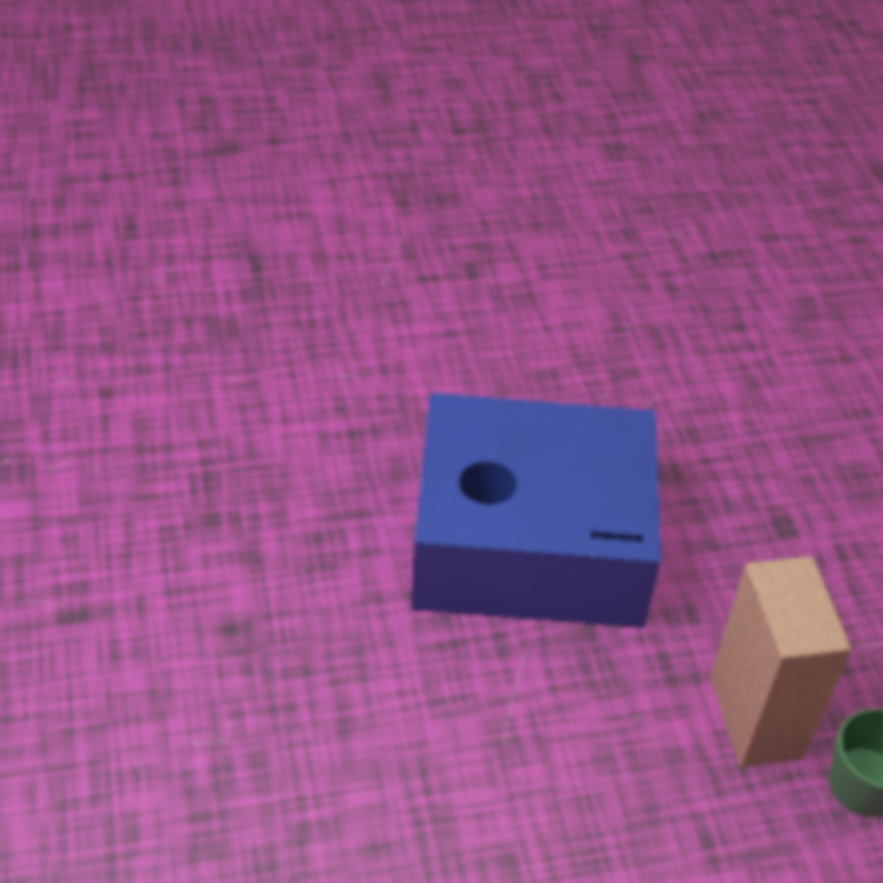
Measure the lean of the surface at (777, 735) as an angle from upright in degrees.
0°
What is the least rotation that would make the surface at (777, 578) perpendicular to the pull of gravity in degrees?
0°
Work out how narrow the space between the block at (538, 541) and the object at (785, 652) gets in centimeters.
4.5 centimeters
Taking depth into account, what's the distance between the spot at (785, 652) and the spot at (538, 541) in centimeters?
14.9 centimeters
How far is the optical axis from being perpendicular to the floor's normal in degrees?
46°
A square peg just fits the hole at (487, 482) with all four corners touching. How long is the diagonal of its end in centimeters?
3.1 centimeters
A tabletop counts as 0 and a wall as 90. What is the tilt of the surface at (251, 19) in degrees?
0°
